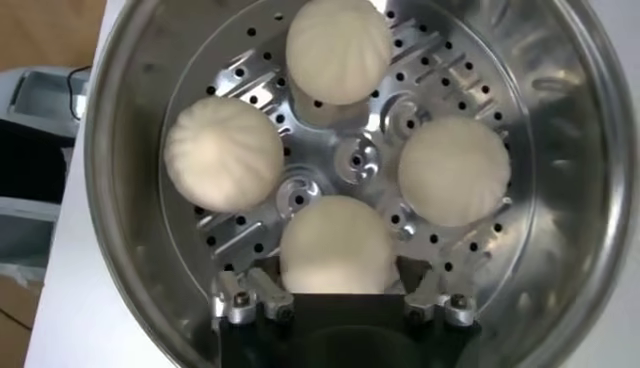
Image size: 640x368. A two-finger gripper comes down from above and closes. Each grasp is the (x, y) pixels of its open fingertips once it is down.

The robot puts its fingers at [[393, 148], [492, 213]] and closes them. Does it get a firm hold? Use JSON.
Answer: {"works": true}

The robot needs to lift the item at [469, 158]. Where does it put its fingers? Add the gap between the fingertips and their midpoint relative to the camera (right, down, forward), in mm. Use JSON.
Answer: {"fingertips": [[427, 112], [468, 233]], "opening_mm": 90, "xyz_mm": [87, -9, 230]}

